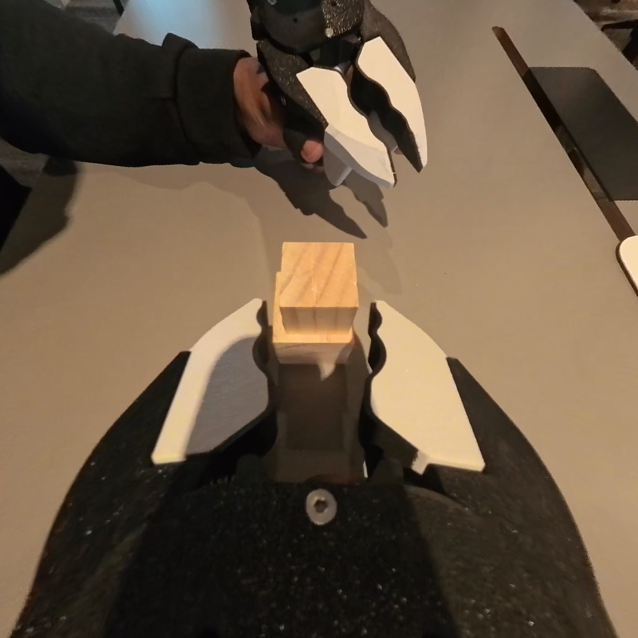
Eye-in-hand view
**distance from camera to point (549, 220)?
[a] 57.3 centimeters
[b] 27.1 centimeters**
[b]

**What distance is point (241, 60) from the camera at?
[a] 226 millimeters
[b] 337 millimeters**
[a]

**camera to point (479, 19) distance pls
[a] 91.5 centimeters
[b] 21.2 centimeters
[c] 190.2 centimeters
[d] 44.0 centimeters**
[d]

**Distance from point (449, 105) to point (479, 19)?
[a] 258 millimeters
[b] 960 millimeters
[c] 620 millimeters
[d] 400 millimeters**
[a]

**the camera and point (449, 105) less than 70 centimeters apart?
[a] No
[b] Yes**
[b]

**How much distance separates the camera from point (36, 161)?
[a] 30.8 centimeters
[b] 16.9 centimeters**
[a]

